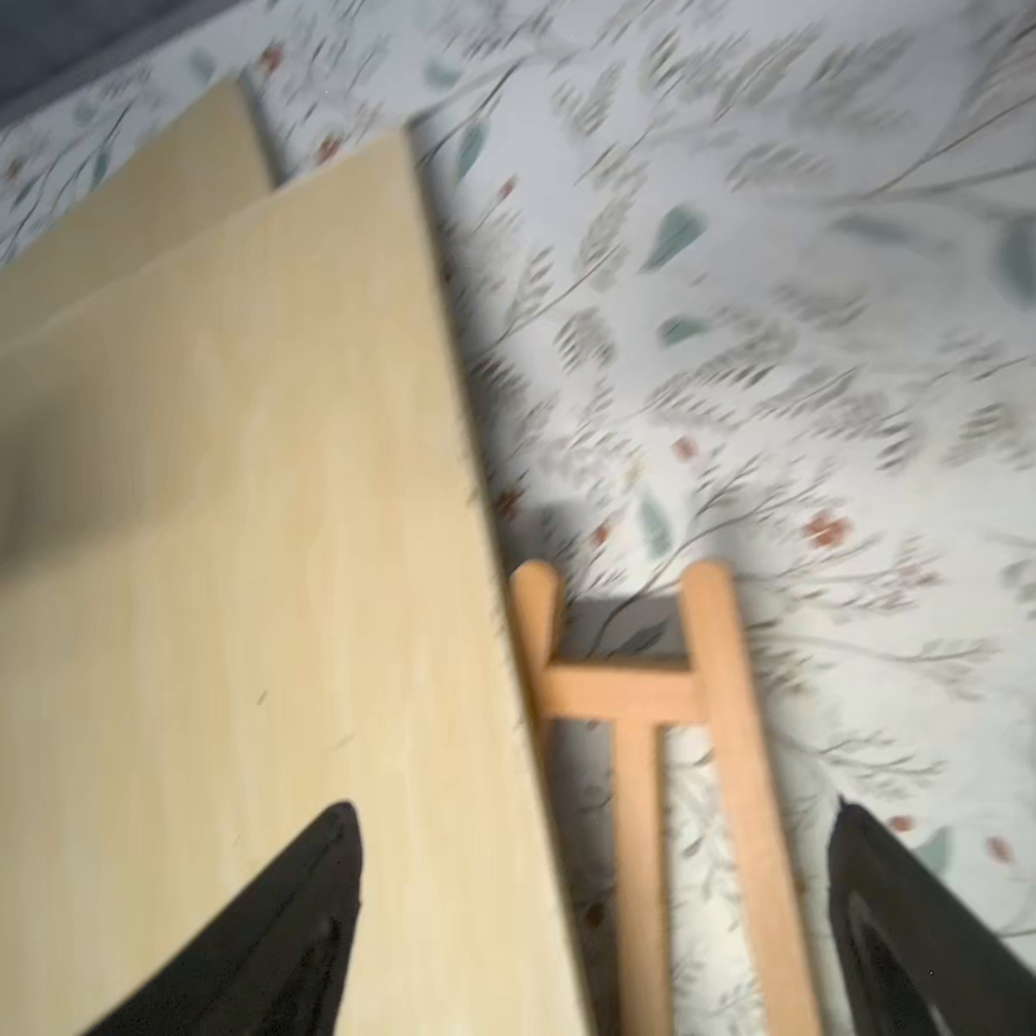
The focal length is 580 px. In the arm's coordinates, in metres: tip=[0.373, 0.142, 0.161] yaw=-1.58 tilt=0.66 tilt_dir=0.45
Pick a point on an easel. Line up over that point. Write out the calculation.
Easel: at (647, 696)
Going straight down, the gripper lands at: (712, 703)
Error right in the image ≈ -0.025 m
Error up in the image ≈ 0.000 m
Image right, in the arm's axes = (cos(yaw), sin(yaw)) = (cos(-1.58), sin(-1.58)) = (-0.009, -1.000)
Image up, in the arm's axes = (-sin(yaw), cos(yaw)) = (1.000, -0.009)
Move = error right × image right + error up × image up = -0.025 × (-0.009, -1.000) + 0.000 × (1.000, -0.009) = (0.000, 0.025) m
Target = tip + move = (0.373, 0.142) + (0.000, 0.025) = (0.373, 0.167) m
Distance to move = √(0.000² + 0.025²) = 0.025 m
Lined up before the move (within 0.02 m)? 0.025 ≥ 0.02, so no
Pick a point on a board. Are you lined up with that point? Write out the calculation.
Board: at (209, 566)
Going straight down, the gripper lands at: (712, 703)
Error right in the image ≈ -0.233 m
Error up in the image ≈ 0.044 m
Image right, in the arm's axes = (cos(yaw), sin(yaw)) = (cos(-1.58), sin(-1.58)) = (-0.009, -1.000)
Image up, in the arm's axes = (-sin(yaw), cos(yaw)) = (1.000, -0.009)
Move = error right × image right + error up × image up = -0.233 × (-0.009, -1.000) + 0.044 × (1.000, -0.009) = (0.046, 0.233) m
Target = tip + move = (0.373, 0.142) + (0.046, 0.233) = (0.419, 0.375) m
Distance to move = √(0.046² + 0.233²) = 0.237 m
Lined up (within 0.02 m)? 0.237 ≥ 0.02, so no
